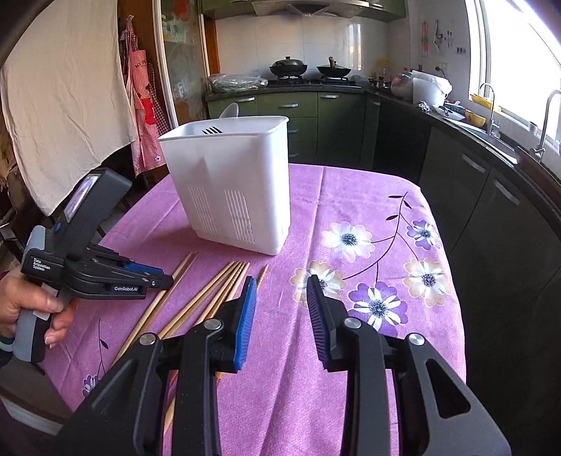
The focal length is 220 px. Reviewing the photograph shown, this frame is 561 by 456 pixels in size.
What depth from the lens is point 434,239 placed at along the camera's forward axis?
0.27 meters

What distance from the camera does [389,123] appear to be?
3.702 ft

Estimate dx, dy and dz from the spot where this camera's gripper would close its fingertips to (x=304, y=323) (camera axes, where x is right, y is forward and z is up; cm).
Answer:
(2.4, 7.5, -5.7)

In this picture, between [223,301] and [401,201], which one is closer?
[223,301]

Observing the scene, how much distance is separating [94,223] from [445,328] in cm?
36.0

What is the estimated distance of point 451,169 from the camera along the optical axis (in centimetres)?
64.9

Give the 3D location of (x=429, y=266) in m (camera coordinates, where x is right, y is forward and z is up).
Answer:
(0.202, 0.236, -0.047)

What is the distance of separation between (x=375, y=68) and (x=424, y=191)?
5.519ft

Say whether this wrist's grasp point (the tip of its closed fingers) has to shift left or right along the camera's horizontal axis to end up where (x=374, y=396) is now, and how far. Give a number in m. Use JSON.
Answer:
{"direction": "right", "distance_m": 0.027}

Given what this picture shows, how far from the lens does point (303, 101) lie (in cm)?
146.9

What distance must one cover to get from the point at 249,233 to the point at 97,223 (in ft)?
0.56

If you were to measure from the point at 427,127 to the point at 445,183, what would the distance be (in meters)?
0.29

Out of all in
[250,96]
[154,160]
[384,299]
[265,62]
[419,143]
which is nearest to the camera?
[384,299]

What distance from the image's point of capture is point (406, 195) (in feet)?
1.18

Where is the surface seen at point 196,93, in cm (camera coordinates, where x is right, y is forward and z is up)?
(-62.1, 130.1, 103.8)

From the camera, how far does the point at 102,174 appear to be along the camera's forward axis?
0.413ft

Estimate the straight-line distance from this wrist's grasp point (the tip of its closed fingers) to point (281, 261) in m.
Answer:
0.14

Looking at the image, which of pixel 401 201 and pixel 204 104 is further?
pixel 204 104

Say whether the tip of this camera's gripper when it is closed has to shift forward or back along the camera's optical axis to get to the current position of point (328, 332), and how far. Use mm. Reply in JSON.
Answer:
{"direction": "back", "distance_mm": 51}

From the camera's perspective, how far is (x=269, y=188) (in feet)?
0.67

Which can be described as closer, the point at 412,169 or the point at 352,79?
the point at 412,169

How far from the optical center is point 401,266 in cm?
24.3

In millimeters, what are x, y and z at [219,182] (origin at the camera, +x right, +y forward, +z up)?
(-62, 215, 51)

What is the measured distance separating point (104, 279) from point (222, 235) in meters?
0.17

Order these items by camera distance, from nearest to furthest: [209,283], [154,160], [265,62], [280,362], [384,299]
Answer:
1. [280,362]
2. [384,299]
3. [209,283]
4. [154,160]
5. [265,62]

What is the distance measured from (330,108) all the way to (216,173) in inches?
65.14

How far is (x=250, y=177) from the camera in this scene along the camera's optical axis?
198 mm
